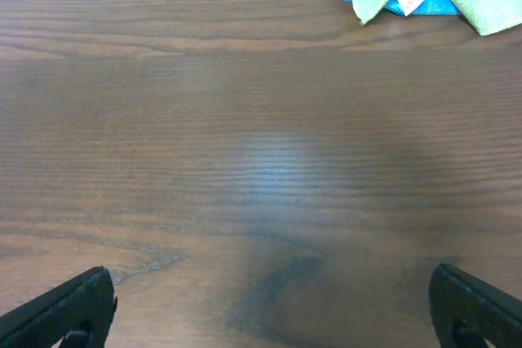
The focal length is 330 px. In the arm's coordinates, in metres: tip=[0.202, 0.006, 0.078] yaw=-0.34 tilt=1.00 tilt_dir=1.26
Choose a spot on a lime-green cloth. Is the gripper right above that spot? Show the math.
Lime-green cloth: pixel (495, 11)
Where the gripper would land: (274, 331)
Gap right in the picture ≈ 0.185 m
Gap up in the picture ≈ 0.235 m
Picture right, in the arm's axes = (cos(yaw), sin(yaw)) = (cos(-0.34), sin(-0.34)) = (0.943, -0.333)
Picture up, in the arm's axes = (-sin(yaw), cos(yaw)) = (0.333, 0.943)
Move = gap right * picture right + gap up * picture up = 0.185 * (0.943, -0.333) + 0.235 * (0.333, 0.943) = (0.253, 0.160) m
Goal = tip + move = (0.202, 0.006) + (0.253, 0.160) = (0.455, 0.166) m
Length of the move = sqrt(0.253^2 + 0.160^2) = 0.299 m
Lined up (within 0.02 m)? 0.299 >= 0.02, so no
